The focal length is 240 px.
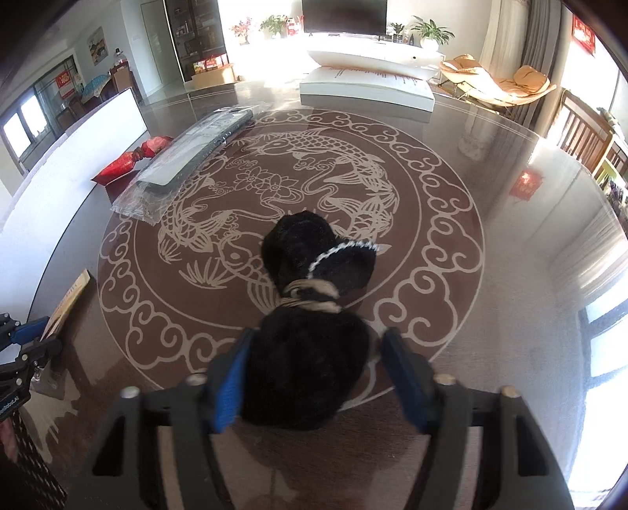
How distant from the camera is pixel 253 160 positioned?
21.9 centimetres

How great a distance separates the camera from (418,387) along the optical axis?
0.071 meters

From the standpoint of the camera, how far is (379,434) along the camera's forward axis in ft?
0.332

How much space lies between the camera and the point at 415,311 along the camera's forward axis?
0.445ft

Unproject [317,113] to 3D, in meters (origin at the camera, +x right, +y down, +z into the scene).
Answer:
(0.000, -0.206, 0.273)

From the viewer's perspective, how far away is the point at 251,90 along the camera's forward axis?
0.354 metres

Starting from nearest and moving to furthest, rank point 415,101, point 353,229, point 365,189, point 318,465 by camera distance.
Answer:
1. point 318,465
2. point 353,229
3. point 365,189
4. point 415,101

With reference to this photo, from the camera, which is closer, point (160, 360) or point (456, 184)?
point (160, 360)

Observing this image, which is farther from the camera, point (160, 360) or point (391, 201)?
point (391, 201)

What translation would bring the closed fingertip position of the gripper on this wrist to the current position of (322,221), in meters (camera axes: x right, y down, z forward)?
(0.002, -0.063, 0.004)

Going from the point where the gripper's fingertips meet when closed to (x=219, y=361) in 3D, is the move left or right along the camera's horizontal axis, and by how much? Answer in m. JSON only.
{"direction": "left", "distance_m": 0.041}

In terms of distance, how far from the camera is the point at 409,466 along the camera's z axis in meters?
0.089

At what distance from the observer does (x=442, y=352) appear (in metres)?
0.121

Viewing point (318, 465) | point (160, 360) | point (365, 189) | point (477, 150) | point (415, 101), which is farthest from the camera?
point (415, 101)

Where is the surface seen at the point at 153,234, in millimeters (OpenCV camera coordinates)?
(-146, -31, 178)

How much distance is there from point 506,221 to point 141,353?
12.46 inches

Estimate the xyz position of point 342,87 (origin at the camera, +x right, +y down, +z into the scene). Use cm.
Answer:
(3.8, -28.0, 29.5)

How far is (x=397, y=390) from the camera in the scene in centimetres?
8.9

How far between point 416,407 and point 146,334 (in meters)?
0.165

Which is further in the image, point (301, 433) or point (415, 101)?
point (415, 101)

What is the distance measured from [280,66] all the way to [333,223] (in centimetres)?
278.6

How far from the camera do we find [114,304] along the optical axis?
0.145 metres

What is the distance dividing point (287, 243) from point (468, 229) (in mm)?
145

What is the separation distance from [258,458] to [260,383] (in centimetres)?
5.3

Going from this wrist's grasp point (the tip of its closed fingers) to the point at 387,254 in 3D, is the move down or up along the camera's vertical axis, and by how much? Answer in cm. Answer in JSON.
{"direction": "up", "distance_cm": 4.6}

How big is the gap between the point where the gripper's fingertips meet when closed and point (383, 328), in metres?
0.037

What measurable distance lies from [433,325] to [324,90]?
1.191ft
